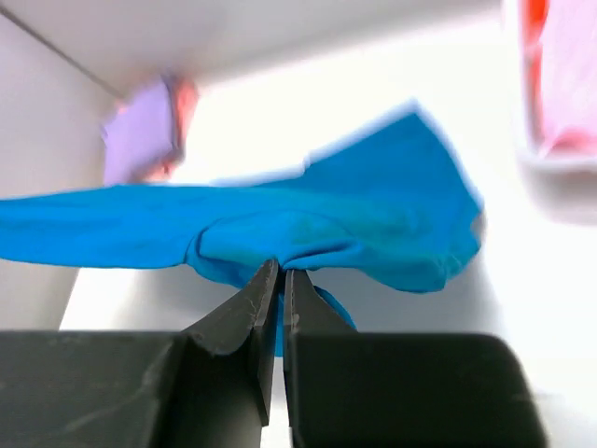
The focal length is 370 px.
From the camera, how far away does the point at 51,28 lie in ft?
2.50

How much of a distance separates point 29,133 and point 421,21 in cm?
82.4

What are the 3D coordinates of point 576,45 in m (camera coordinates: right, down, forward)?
(0.318, -0.210, 0.413)

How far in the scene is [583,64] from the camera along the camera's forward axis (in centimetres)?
40.3

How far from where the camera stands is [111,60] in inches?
32.41

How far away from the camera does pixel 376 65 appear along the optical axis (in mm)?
628

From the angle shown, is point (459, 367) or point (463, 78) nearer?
point (459, 367)

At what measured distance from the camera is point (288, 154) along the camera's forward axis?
655 mm

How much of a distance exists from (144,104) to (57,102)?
7.80 inches

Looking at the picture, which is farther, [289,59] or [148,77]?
[148,77]

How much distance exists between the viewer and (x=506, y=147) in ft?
1.55

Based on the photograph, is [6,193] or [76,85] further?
[76,85]

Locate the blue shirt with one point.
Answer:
(373, 210)

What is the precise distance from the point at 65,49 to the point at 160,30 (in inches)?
10.50

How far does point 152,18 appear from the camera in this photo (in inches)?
27.32

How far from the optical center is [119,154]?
84.0 centimetres

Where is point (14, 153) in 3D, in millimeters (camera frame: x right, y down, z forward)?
(-599, -160, 761)

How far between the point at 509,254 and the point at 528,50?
25.0 centimetres
